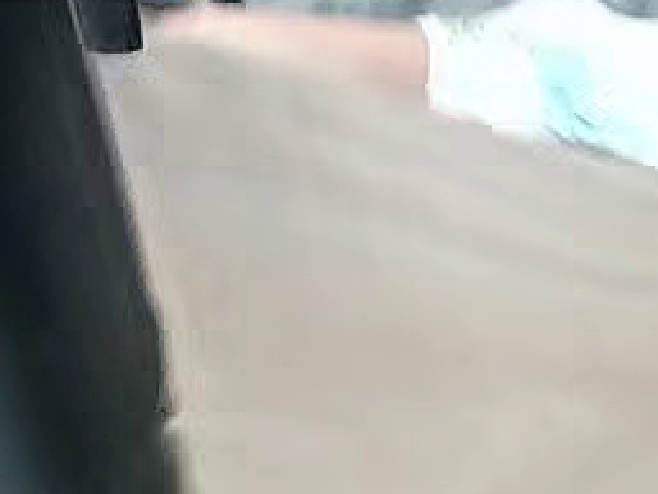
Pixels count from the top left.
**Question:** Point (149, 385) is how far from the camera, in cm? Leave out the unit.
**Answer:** 8.5

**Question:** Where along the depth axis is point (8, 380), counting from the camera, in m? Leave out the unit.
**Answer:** 0.065

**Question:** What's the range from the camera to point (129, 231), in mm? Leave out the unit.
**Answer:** 80

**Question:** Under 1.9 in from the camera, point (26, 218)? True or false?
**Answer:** false

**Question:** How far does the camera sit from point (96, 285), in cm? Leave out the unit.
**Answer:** 7.1

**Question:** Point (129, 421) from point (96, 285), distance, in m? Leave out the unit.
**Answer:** 0.017

